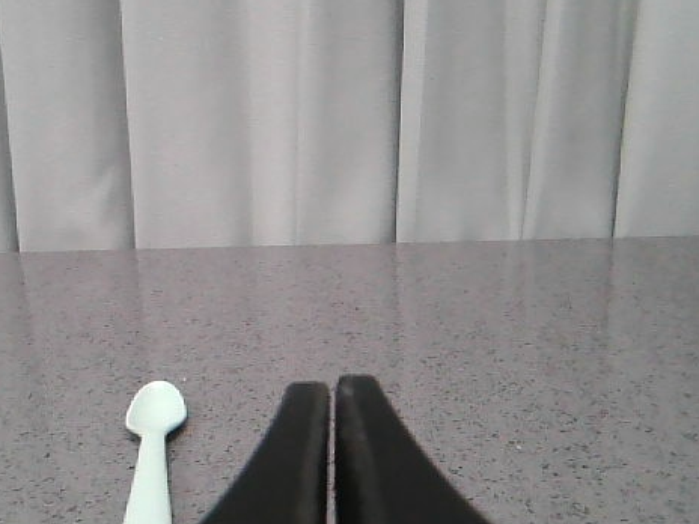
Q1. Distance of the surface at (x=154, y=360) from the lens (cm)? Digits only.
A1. 50.2

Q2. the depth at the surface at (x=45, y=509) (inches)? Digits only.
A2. 13.6

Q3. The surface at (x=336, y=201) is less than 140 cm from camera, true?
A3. yes

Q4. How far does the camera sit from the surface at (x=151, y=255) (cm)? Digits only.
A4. 74.1

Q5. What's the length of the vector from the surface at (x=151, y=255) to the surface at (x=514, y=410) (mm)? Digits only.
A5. 435

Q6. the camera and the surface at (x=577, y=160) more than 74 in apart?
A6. no

